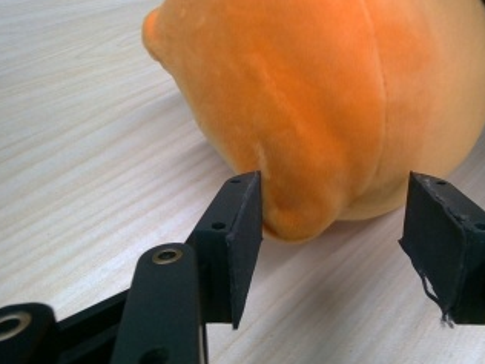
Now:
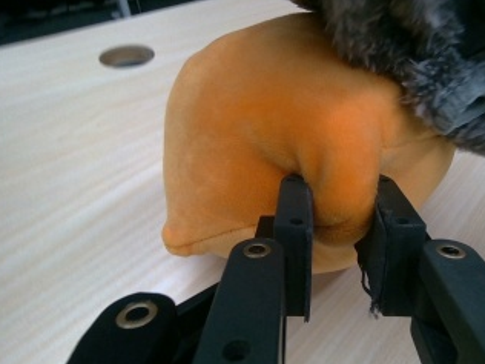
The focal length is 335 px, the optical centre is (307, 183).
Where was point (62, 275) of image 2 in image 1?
[82, 191]
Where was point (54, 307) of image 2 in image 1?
[75, 223]
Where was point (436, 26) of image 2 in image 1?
moved
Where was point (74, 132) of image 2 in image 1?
[92, 51]
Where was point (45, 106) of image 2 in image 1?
[59, 24]
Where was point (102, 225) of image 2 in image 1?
[124, 143]
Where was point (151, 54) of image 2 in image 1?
out of view
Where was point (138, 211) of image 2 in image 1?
[163, 132]
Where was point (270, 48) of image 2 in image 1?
out of view
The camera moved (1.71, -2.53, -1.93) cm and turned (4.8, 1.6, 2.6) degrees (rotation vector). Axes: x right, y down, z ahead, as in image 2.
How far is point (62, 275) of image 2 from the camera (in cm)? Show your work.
In image 1: (82, 191)
Lens distortion: small
Without the rotation = (82, 191) rotated by (-4.8, -1.6, -2.6) degrees = (68, 230)
Disparity in y = 230 - 275 = -45 px
Pixels from centre = 230 - 183 = 47 px
Depth = (focal length * move down - pixels from centre * move ahead) / disparity = (335 * (-2.53) - 47 * (-1.93)) / (-45) = (-847.55 - (-90.71)) / (-45) = -756.84 / (-45) = 16.8 cm
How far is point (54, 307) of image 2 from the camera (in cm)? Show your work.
In image 1: (75, 223)
Lens distortion: small
Without the rotation = (75, 223) rotated by (-4.8, -1.6, -2.6) degrees = (60, 264)
Disparity in y = 264 - 307 = -43 px
Pixels from centre = 264 - 183 = 81 px
Depth = (focal length * move down - pixels from centre * move ahead) / disparity = (335 * (-2.53) - 81 * (-1.93)) / (-43) = (-847.55 - (-156.33)) / (-43) = -691.22 / (-43) = 16.1 cm
